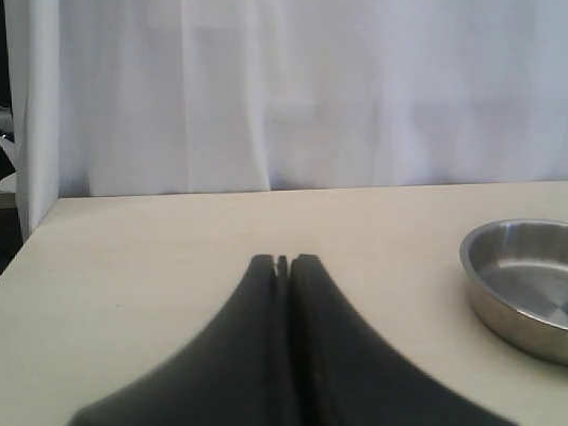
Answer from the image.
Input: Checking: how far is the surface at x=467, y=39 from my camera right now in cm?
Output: About 63.4 cm
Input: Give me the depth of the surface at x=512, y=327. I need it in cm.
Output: About 40.8 cm
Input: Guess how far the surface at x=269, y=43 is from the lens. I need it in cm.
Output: About 62.2 cm
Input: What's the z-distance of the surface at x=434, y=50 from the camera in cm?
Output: About 64.0 cm
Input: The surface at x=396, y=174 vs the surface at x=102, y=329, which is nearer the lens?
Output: The surface at x=102, y=329
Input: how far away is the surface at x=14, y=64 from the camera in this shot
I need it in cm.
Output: About 62.1 cm
